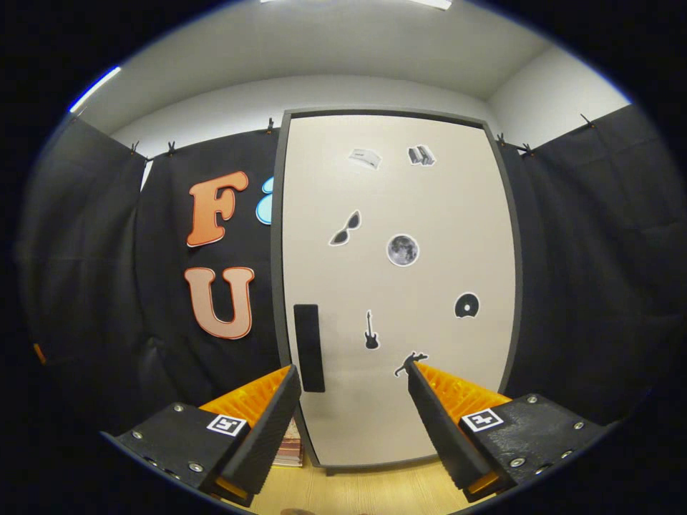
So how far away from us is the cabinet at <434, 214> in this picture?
about 29.9 cm

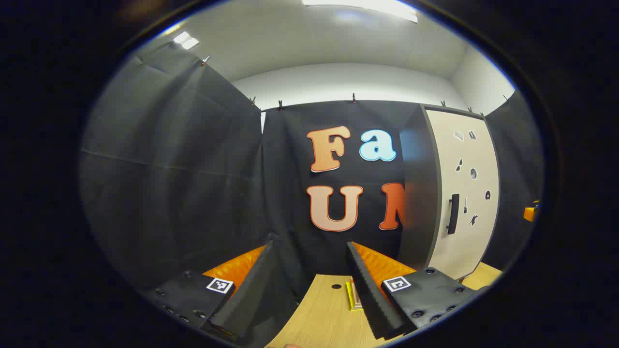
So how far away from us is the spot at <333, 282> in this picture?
about 70.2 cm

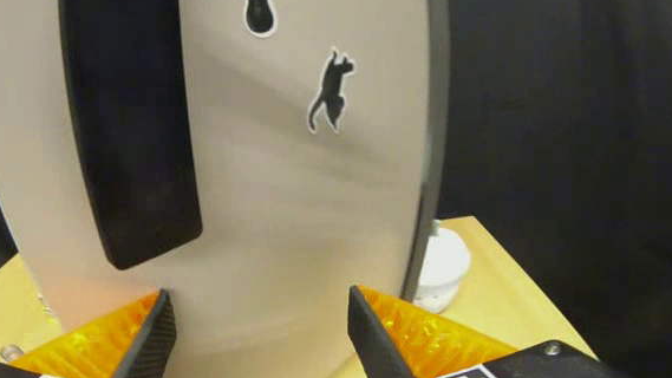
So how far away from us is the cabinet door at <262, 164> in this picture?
about 12.4 cm

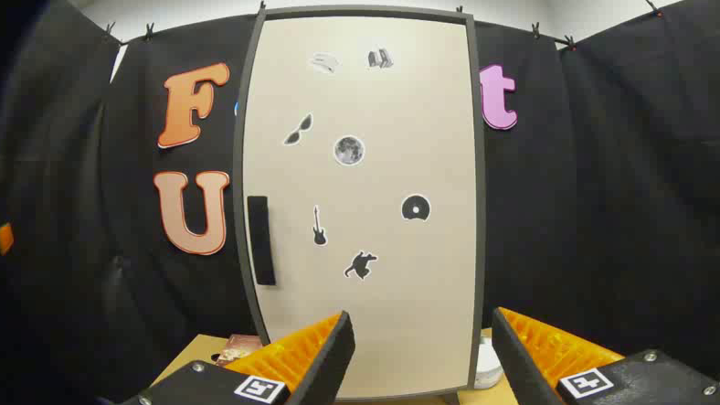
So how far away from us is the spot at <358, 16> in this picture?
about 39.1 cm

